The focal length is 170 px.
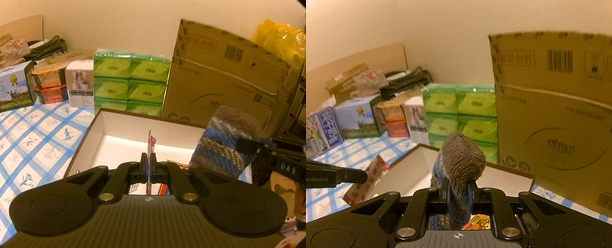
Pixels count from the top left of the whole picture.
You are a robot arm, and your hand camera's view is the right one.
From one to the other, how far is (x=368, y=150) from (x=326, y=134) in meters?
0.320

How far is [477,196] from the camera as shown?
94 mm

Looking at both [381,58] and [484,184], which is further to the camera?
[381,58]

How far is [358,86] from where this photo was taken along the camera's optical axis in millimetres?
1204

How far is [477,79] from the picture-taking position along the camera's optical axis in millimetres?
1219

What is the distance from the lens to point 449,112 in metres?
0.578

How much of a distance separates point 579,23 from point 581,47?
22.29 inches

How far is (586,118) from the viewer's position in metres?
0.282

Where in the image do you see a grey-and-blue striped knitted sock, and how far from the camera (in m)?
(461, 161), 0.116 m

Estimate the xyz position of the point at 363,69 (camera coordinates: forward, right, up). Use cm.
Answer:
(136.6, -84.6, 50.4)

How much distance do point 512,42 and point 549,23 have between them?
56.3cm

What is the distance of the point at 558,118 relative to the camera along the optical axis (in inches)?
13.24

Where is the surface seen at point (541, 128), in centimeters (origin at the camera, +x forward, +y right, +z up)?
(38.1, 18.9, -0.8)

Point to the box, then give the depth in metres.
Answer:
(421, 161), 0.535 metres

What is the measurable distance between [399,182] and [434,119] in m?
0.247

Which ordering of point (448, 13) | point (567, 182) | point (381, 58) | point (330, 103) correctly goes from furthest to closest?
point (381, 58)
point (448, 13)
point (330, 103)
point (567, 182)

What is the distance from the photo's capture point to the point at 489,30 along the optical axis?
97.2 cm

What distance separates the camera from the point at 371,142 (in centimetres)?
82.7

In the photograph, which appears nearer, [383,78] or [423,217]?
[423,217]
